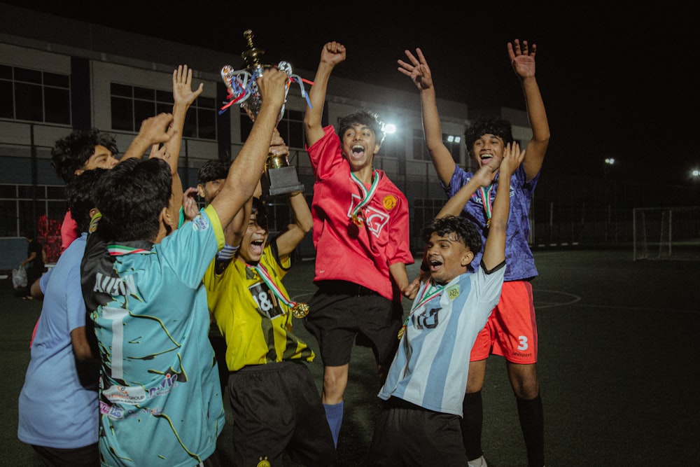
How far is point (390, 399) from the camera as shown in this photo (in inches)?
107

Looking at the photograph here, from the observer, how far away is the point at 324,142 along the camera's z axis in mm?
3377

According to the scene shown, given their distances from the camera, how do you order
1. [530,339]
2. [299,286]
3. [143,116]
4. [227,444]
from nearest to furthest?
[530,339] → [227,444] → [299,286] → [143,116]

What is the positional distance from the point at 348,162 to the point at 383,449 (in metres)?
1.76

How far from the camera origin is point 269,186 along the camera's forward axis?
272 centimetres

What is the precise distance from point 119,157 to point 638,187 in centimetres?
4353

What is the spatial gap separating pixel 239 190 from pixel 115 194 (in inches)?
17.5

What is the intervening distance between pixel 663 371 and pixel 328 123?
23.3m

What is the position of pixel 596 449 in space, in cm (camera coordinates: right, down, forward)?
(174, 152, 370)

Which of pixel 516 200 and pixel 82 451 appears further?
pixel 516 200

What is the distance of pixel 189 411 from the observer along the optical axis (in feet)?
6.70

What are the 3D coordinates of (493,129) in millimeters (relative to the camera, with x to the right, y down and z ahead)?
(924, -669, 3393)

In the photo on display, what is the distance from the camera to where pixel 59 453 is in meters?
2.21

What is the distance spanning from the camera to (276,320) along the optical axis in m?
2.80

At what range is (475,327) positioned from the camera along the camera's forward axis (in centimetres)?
269

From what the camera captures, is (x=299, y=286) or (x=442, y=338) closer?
(x=442, y=338)

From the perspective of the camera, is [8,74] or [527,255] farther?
[8,74]

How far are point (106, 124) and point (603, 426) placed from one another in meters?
22.4

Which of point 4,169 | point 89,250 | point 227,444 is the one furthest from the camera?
point 4,169

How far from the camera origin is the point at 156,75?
23438mm

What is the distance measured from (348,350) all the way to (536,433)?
4.01ft

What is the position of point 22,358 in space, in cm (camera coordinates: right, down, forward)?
(-406, 154, 651)

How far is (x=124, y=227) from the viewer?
6.42ft
